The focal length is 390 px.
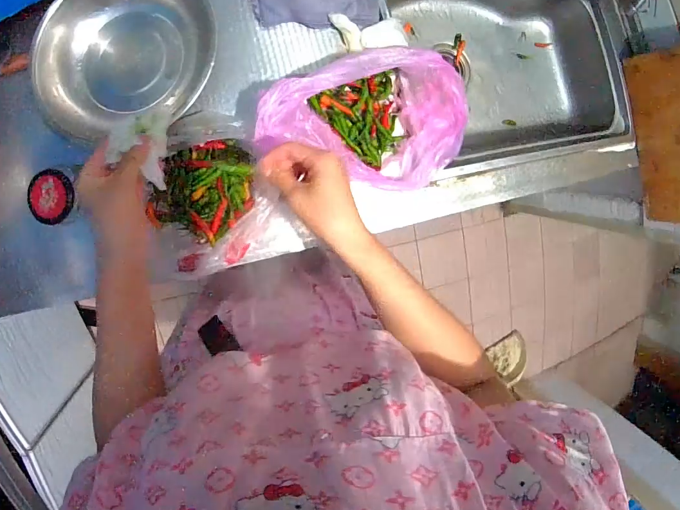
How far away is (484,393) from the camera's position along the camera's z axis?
1.166ft

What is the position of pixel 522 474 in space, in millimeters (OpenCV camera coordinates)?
(130, 147, 216)

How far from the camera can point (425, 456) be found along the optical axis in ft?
0.773

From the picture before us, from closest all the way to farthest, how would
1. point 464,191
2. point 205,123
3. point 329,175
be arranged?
point 329,175 → point 205,123 → point 464,191

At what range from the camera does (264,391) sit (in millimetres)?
315

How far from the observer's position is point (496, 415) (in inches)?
11.87

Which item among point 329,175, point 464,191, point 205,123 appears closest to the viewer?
point 329,175

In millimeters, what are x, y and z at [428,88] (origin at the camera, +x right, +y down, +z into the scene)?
(137, -239, 530)

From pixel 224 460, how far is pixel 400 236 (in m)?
1.268

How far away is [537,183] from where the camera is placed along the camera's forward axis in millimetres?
651

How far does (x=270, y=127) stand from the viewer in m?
0.428

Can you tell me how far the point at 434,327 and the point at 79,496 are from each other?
348 millimetres

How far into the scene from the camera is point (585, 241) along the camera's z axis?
5.384 feet

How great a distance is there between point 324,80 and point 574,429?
0.437 metres

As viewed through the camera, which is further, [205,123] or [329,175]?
[205,123]

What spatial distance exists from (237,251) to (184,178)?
12.6cm

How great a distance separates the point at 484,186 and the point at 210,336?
485 millimetres

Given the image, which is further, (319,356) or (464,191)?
(464,191)

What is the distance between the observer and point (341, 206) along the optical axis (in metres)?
0.367

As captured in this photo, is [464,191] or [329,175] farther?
[464,191]

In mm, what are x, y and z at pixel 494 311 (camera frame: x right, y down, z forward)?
(691, 250, 1642)

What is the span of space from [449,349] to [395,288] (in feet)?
0.276

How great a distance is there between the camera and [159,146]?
0.306 meters
